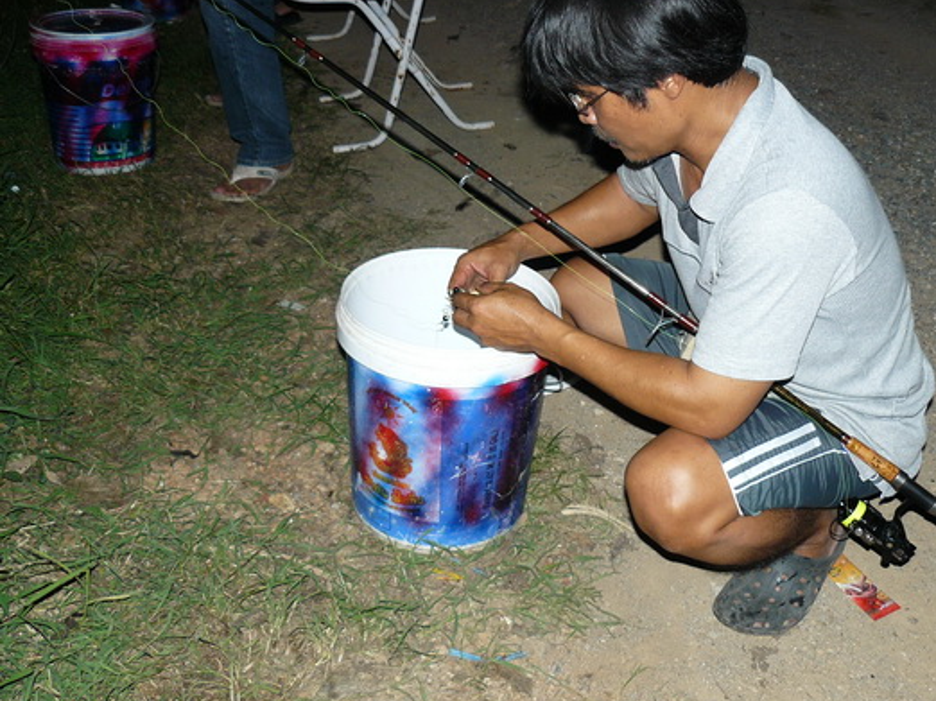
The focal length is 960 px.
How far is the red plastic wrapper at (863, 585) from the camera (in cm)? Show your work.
Edges: (834, 564), (889, 615)
Real size ≈ 17.9 cm
Size in the image = √((889 - 834)² + (615 - 564)²) = 75 px
Distance = focal length × real size / size in the image = 960 × 17.9 / 75 = 229.1 cm
